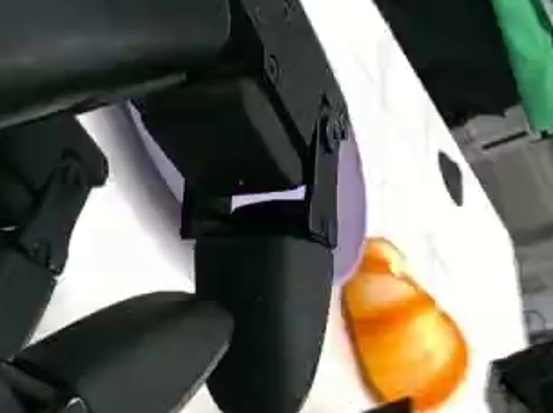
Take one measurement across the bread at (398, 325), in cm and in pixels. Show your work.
Actual size ≈ 5.6 cm
Opposite edges: (355, 359), (434, 299)
Apparent size = √((434 − 355)² + (359 − 299)²) = 99 px
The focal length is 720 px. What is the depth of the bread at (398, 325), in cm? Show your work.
Distance = focal length × actual size / apparent size = 720 × 5.6 / 99 = 40.7 cm
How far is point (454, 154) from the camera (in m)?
0.718
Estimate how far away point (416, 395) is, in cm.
38.9
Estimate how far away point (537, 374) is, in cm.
23.4
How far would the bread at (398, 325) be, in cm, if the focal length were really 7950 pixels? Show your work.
Distance = focal length × actual size / apparent size = 7950 × 5.6 / 99 = 449.7 cm
